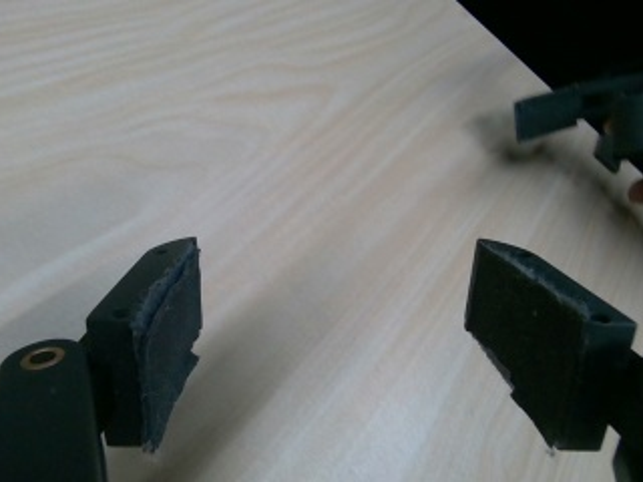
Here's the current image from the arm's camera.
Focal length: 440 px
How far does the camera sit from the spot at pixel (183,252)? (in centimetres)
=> 8.5
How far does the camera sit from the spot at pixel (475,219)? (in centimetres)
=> 22.5
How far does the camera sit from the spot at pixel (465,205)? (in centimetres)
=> 22.7
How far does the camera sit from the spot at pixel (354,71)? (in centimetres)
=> 24.4
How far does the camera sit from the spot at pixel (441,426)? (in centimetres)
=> 15.5
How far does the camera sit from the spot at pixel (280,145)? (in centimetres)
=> 18.8
